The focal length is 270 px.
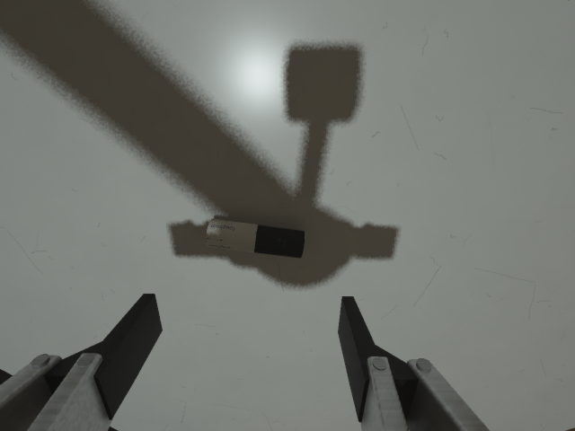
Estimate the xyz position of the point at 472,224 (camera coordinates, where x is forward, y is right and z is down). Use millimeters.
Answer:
(210, 144, 7)

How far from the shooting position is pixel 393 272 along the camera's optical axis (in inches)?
9.03

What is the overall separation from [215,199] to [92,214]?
9.5 centimetres

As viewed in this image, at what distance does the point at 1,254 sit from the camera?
0.220m

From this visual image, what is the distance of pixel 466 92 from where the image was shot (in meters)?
0.169

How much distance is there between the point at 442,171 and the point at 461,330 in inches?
6.65

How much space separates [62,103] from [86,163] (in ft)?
0.127

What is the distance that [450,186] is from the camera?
19.6cm

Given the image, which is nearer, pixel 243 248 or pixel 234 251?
pixel 243 248

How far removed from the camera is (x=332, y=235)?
0.213 m

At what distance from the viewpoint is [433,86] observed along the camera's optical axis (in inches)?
6.59

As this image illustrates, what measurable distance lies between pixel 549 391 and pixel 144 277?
44.6 centimetres

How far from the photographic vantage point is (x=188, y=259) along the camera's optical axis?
0.222 metres

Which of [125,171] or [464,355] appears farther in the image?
[464,355]

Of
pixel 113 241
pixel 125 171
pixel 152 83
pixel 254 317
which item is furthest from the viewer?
pixel 254 317

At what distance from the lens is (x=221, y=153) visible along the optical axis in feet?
0.606

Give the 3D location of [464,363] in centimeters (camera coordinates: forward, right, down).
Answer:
(28.1, 18.5, 15.4)
